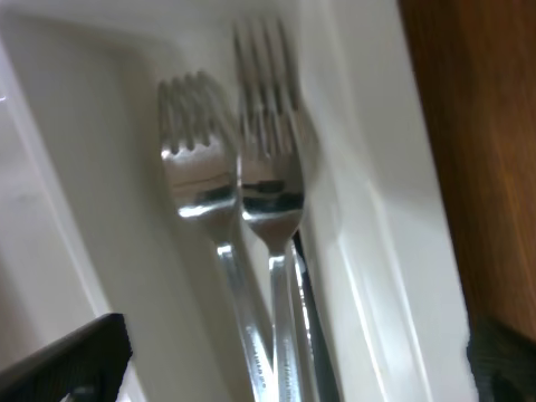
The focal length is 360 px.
Question: Would 4 cm of travel straight ahead put the fingertips further forward than the fork at column 198, row 152?
Answer: No

Question: Using the fork at column 198, row 152 as the origin, is the metal handle at column 247, row 310 up or down along the image's vertical axis?
Answer: Down

Question: Which lateral direction in the image, right or left, should the fork at column 198, row 152 be shifted to align with the gripper?
Answer: Right

Question: Assess: does a 3 cm forward motion of the gripper take the fingertips past the metal handle at column 247, row 310?
Answer: No

Question: Quick check: is the metal handle at column 247, row 310 to the right of the end effector?
Answer: No

